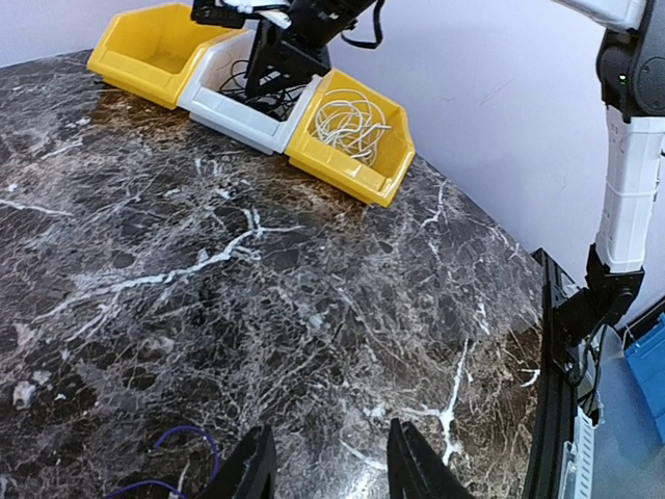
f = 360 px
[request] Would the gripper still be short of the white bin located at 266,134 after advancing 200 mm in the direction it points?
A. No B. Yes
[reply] B
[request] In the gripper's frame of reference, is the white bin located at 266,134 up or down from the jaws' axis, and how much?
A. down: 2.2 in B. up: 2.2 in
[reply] B
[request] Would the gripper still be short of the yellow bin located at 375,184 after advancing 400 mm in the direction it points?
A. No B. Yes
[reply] A
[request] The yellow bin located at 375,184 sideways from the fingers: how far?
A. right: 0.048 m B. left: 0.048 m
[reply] A
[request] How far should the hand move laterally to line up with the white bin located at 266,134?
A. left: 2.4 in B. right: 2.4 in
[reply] A
